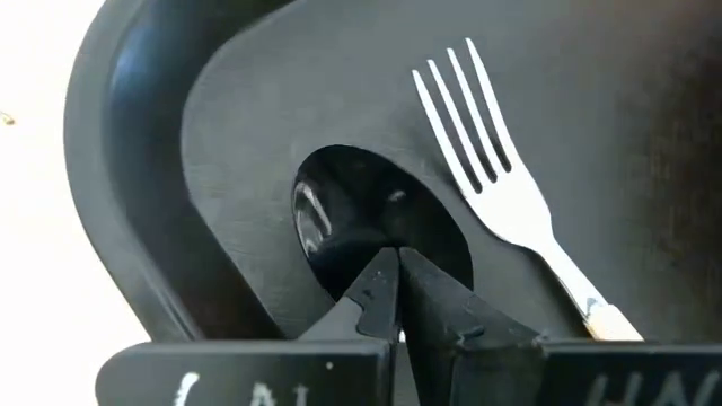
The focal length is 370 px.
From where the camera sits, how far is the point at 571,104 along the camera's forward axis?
0.129 metres

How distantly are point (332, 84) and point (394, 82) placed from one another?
0.021 m

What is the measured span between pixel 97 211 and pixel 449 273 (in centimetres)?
9.7

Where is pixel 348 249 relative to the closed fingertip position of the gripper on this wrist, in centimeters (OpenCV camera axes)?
(-1.5, -0.6, 0.1)

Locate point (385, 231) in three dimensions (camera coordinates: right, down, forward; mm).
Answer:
(6, 8, 112)

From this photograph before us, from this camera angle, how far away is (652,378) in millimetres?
36

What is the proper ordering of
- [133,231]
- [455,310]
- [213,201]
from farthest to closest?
1. [213,201]
2. [133,231]
3. [455,310]

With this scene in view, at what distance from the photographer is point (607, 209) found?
125 mm

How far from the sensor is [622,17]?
0.136m

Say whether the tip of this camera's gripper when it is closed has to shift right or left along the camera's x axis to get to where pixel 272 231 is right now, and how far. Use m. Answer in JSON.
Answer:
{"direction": "left", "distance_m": 0.038}

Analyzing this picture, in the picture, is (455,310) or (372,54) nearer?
(455,310)

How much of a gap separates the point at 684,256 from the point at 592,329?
0.046m

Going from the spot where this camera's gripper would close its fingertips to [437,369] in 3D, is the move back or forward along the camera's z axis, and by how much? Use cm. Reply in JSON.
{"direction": "back", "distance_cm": 4.1}

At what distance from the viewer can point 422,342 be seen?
7.8 centimetres

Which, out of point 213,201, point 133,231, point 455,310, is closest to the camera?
point 455,310

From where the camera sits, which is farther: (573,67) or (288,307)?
(573,67)

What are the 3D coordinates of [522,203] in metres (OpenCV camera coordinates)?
(0.052, -0.001, 0.121)

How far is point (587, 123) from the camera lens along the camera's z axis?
12.9cm

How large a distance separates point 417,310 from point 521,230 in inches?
2.27

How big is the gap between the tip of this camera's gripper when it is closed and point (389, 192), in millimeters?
24

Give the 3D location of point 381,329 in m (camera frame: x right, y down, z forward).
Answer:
(0.003, 0.021, 0.062)

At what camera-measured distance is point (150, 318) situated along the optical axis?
0.087 meters

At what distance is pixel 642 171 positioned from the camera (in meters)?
0.128

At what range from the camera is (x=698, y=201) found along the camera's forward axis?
0.129 metres

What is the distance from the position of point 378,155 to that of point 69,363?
108 mm

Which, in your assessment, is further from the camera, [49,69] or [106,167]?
[49,69]

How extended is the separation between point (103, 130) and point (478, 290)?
116mm
